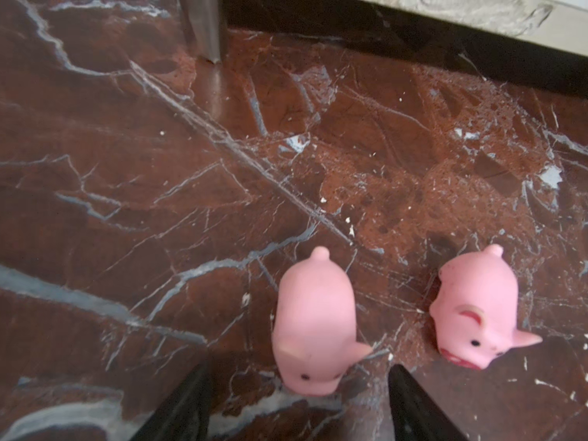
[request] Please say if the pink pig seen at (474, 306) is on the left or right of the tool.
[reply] right
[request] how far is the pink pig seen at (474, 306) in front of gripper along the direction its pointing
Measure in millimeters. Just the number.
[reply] 18
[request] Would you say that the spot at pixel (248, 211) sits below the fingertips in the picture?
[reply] no
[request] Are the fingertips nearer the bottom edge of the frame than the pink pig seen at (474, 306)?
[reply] yes
